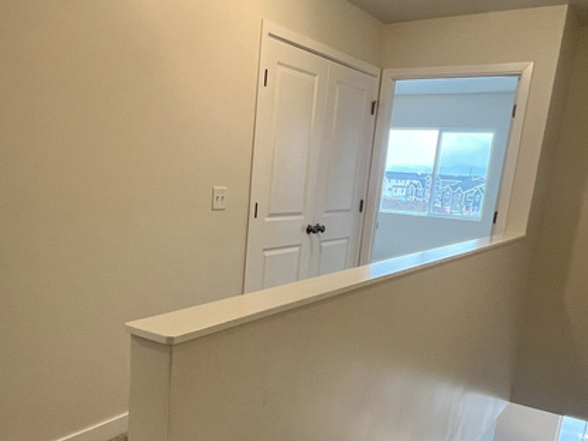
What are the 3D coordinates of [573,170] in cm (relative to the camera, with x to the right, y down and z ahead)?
(191, -29, 447)

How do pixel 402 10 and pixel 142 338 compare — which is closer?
pixel 142 338

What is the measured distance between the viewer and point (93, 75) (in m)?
2.29

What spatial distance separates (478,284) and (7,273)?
2434 mm

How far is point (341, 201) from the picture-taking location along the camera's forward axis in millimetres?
4327

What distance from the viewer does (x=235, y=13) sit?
120 inches

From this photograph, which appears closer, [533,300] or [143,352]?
[143,352]

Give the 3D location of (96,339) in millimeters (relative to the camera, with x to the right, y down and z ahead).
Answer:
(-885, 536, 2384)

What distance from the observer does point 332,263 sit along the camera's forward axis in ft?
14.2

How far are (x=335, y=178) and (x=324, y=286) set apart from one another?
2551mm

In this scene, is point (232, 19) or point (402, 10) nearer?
point (232, 19)

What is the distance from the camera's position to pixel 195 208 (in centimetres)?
289

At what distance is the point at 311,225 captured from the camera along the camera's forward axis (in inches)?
155

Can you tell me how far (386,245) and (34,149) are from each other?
6.46 meters

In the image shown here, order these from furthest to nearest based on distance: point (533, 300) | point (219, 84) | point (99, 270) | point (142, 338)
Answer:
point (533, 300) > point (219, 84) > point (99, 270) > point (142, 338)

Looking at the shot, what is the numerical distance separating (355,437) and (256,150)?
178cm

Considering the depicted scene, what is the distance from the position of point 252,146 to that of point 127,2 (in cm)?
105

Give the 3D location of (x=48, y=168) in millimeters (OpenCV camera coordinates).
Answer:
(-948, -185, 2129)

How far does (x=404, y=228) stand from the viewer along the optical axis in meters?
7.92

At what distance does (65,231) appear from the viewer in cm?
221

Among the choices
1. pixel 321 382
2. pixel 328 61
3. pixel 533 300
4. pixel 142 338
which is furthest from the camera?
pixel 533 300

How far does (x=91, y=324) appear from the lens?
2356 mm

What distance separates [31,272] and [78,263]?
0.72ft
